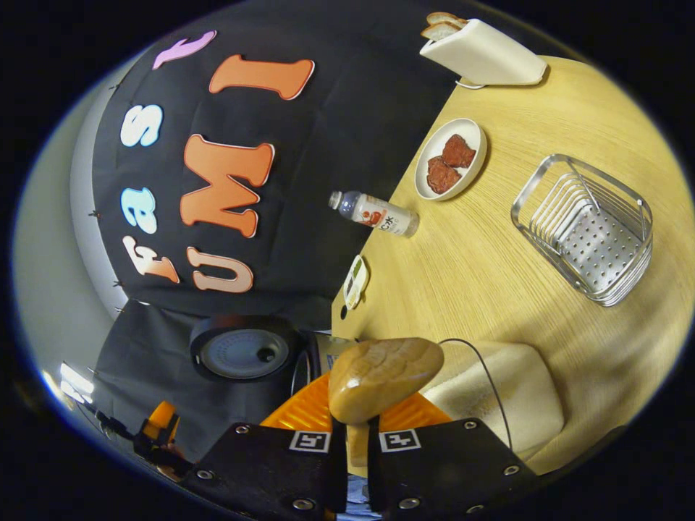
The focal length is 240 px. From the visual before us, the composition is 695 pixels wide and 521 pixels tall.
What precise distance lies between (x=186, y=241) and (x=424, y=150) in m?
0.871

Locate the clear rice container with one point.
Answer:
[503,394]

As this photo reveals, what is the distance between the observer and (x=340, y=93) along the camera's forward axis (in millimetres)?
459

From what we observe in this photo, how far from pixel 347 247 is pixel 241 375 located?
23.13 inches

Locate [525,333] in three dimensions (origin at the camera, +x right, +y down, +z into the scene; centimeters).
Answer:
(18.0, 8.4, 17.3)

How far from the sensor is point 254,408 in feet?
3.085

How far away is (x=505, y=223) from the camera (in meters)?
0.242

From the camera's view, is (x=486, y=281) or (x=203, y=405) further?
(x=203, y=405)

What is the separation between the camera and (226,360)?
0.406 meters

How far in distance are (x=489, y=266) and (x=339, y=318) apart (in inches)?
28.73

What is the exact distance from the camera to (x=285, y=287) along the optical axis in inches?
37.84

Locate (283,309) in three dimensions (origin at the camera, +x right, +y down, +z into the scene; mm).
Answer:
(-309, 265, 1069)

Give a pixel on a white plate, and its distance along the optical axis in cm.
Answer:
(439, 143), 41.4 cm

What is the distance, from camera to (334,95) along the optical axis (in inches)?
18.23

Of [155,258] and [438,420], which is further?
[155,258]

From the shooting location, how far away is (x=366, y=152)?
1.938ft

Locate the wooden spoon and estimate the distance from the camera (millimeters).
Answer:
(385, 377), 74 millimeters

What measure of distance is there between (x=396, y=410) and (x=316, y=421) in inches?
1.48

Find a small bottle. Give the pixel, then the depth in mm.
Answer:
[376,213], 437 mm

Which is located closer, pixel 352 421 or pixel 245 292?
pixel 352 421

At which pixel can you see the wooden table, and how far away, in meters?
(488, 268), 0.259 meters

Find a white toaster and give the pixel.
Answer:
[481, 53]

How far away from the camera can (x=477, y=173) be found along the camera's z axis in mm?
311
